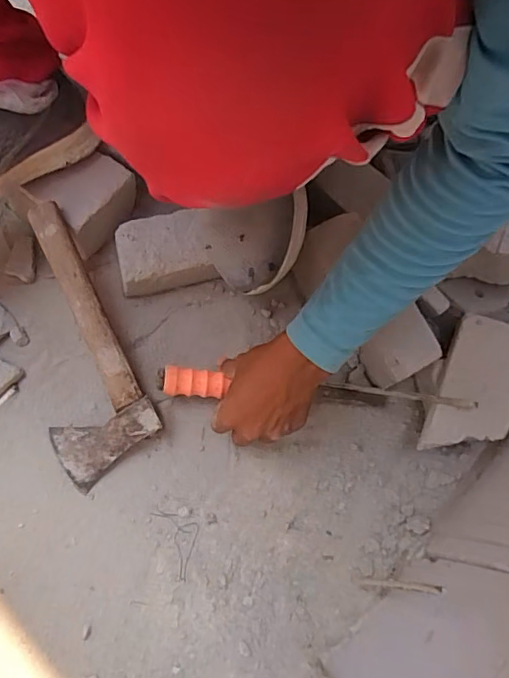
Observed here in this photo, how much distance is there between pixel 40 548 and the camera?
1.749 ft

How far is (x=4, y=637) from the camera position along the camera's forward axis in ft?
1.653

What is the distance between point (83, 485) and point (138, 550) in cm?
9.3

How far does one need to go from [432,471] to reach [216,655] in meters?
0.306

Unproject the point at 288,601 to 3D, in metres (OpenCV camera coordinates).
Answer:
(0.032, 0.273, 0.542)

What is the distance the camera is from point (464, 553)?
469 millimetres

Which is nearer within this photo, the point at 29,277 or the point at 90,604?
the point at 90,604

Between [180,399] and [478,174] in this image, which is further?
[180,399]

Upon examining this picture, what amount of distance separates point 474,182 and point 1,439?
0.531 metres

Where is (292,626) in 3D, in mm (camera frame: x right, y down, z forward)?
(36, 295, 535)

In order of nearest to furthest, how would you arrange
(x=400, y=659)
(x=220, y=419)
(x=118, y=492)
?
(x=400, y=659) → (x=220, y=419) → (x=118, y=492)

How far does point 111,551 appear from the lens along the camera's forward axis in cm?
54.2

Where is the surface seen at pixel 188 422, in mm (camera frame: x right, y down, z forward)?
(-80, 98, 594)

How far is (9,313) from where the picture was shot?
59.3 centimetres

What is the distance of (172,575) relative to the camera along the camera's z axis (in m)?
0.544

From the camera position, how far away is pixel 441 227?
386mm

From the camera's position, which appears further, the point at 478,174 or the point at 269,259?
the point at 269,259

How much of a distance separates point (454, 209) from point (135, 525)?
440 mm

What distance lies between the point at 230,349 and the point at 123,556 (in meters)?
0.261

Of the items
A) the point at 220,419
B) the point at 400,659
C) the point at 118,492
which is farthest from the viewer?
the point at 118,492

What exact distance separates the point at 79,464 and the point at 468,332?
1.474ft

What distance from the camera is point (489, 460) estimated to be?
1.920 feet

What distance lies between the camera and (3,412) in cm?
56.7
